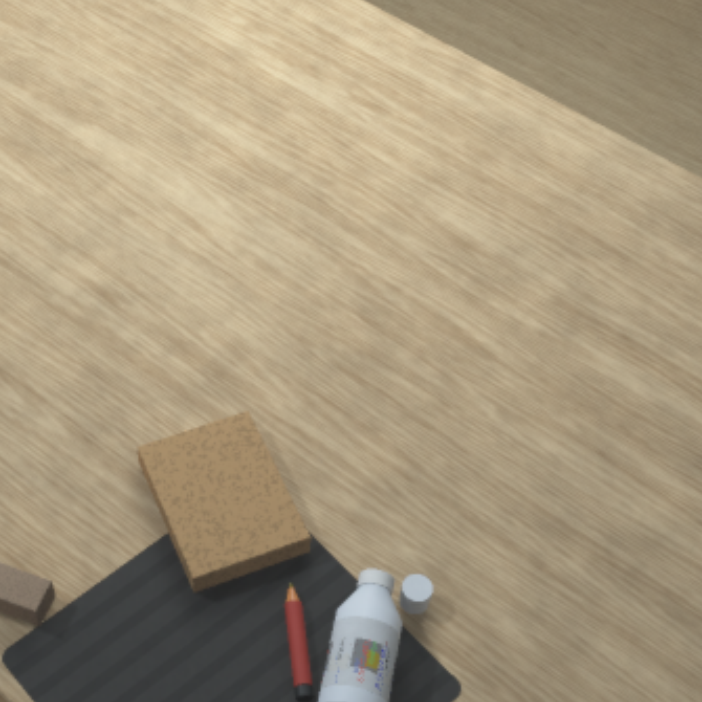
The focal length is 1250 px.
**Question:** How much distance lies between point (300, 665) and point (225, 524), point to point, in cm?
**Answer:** ~14.1cm

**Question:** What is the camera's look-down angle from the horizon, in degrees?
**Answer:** ~52 degrees

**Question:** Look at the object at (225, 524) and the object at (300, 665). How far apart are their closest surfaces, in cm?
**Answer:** ~2.5cm

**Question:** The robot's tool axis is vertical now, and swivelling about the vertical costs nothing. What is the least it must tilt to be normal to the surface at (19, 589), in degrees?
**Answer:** ~0 degrees

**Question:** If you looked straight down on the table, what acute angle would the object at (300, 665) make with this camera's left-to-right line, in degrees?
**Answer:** ~82 degrees

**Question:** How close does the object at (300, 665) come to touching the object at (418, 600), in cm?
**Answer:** ~8.4cm

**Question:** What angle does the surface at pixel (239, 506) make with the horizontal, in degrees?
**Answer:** ~0 degrees

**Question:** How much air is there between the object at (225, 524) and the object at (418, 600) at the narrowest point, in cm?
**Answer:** ~8.7cm

